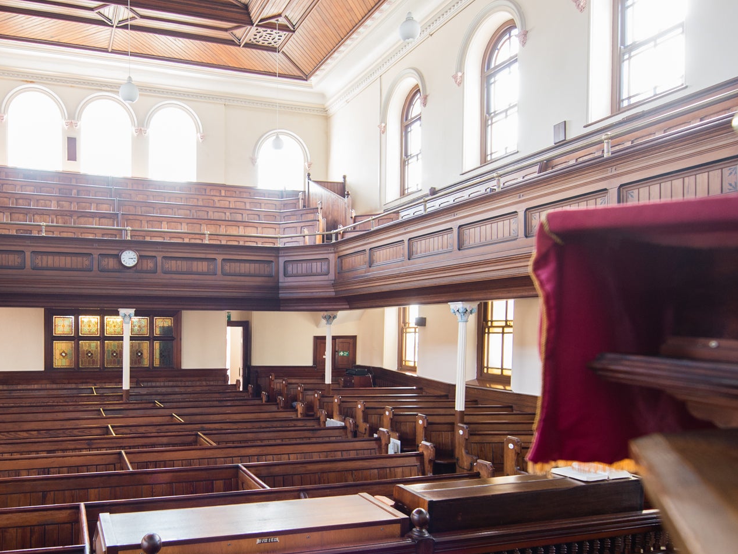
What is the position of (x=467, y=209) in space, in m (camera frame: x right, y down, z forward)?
(1.10, -0.77, 8.07)

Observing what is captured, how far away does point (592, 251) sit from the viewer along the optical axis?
3.65ft

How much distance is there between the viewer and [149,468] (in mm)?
5061

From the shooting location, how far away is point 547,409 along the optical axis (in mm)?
1138

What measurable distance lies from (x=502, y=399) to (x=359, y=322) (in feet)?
19.1

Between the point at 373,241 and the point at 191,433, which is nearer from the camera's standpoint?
the point at 191,433

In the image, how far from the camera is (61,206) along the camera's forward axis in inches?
491

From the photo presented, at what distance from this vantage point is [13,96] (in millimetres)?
13708

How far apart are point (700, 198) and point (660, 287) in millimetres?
426

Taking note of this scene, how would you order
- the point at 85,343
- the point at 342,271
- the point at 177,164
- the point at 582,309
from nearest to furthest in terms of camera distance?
the point at 582,309
the point at 342,271
the point at 85,343
the point at 177,164

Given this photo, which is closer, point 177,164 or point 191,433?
point 191,433

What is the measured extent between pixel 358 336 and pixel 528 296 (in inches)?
326

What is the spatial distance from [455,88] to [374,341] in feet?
20.7

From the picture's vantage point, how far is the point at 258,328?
599 inches

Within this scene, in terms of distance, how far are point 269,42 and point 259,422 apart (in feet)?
35.8

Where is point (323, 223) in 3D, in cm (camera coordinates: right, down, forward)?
(-115, -117, 1414)

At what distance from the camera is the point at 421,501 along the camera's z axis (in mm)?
3195

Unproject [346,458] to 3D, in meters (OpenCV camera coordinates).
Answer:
(-0.24, 1.79, 5.84)

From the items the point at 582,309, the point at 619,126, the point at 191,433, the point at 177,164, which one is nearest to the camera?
the point at 582,309

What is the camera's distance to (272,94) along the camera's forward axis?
16781mm

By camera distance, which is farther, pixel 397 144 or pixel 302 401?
pixel 397 144

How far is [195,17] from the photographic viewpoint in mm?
13870

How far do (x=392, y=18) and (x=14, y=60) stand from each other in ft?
28.8
